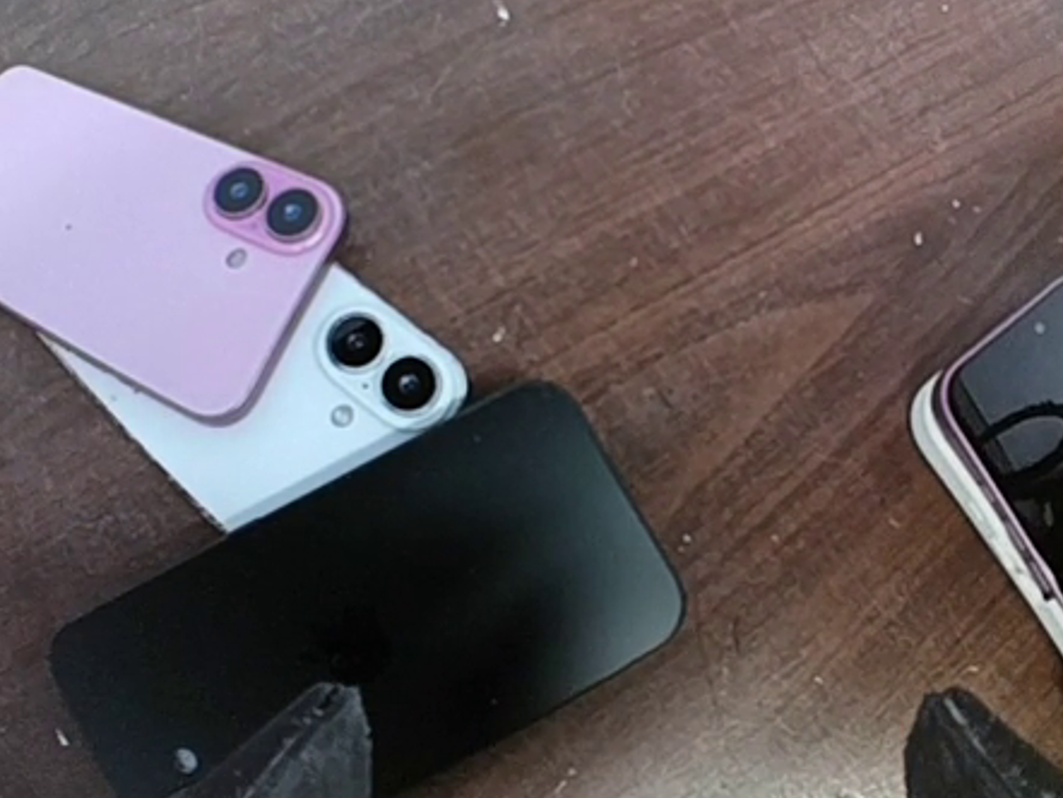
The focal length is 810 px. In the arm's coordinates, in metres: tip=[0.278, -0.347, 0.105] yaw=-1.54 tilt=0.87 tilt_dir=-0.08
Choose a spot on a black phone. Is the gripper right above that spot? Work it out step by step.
Black phone: pixel (479, 573)
Where the gripper would land: (588, 709)
Gap right in the picture ≈ -0.027 m
Gap up in the picture ≈ 0.031 m
Picture right, in the arm's axes = (cos(yaw), sin(yaw)) = (cos(-1.54), sin(-1.54)) = (0.031, -1.000)
Picture up, in the arm's axes = (-sin(yaw), cos(yaw)) = (1.000, 0.031)
Move = gap right × picture right + gap up × picture up = -0.027 × (0.031, -1.000) + 0.031 × (1.000, 0.031) = (0.030, 0.028) m
New position = tip + move = (0.278, -0.347) + (0.030, 0.028) = (0.308, -0.319) m
Distance to move = √(0.030² + 0.028²) = 0.041 m
Lined up (within 0.02 m)? 0.041 ≥ 0.02, so no
